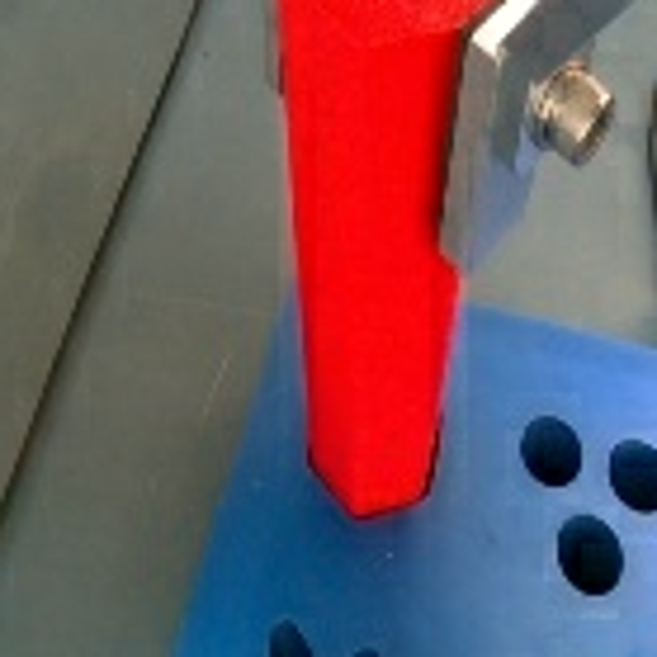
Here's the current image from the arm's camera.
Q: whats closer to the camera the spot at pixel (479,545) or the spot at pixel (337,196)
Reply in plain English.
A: The spot at pixel (337,196) is closer to the camera.
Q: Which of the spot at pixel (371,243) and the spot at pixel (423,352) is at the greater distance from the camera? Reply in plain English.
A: That's the spot at pixel (423,352).
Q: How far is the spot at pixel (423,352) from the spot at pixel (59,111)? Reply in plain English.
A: I get 9.0 inches.
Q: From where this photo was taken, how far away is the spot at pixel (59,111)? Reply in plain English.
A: About 13.1 inches.
